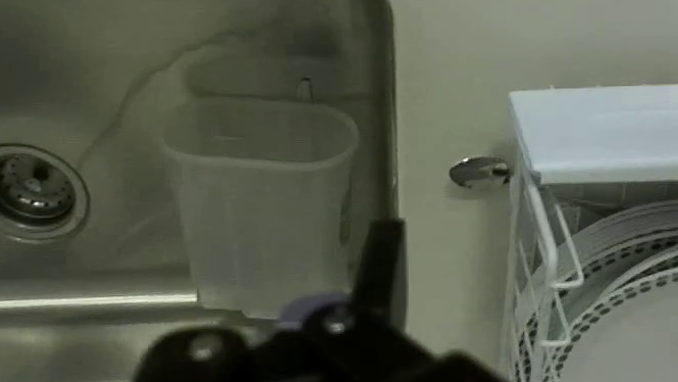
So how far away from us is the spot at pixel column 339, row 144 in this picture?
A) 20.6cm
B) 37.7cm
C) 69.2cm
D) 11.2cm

C) 69.2cm

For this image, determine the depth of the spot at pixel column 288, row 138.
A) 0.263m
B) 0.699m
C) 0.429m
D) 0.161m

B) 0.699m

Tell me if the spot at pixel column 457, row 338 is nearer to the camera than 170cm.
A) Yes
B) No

A) Yes

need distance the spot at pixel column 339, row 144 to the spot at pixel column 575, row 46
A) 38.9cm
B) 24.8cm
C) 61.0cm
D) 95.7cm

B) 24.8cm

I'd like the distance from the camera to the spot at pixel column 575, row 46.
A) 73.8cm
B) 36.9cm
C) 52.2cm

C) 52.2cm

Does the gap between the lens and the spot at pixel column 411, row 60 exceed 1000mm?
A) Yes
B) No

B) No

